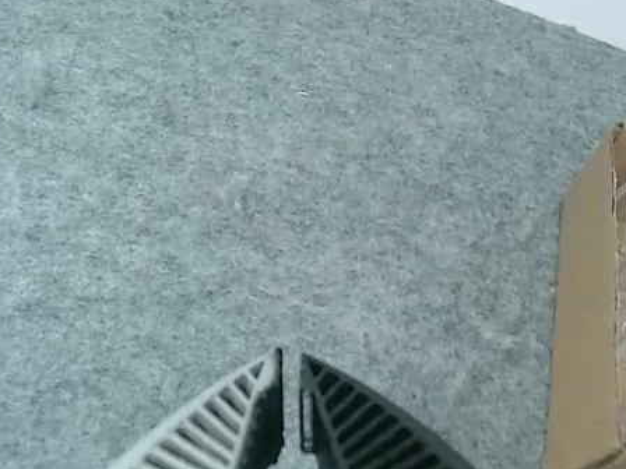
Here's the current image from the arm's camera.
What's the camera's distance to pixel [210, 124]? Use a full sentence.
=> From where the picture was taken, pixel [210, 124] is about 15.3 in away.
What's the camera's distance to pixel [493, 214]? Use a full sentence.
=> From where the picture was taken, pixel [493, 214] is about 15.5 in away.
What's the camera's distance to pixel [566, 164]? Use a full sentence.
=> From where the picture was taken, pixel [566, 164] is about 17.0 in away.
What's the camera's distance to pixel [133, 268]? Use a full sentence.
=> From where the picture was taken, pixel [133, 268] is about 13.1 in away.
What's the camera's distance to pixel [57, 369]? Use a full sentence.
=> From where the picture was taken, pixel [57, 369] is about 11.9 in away.
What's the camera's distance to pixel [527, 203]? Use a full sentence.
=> From where the picture was taken, pixel [527, 203] is about 15.9 in away.
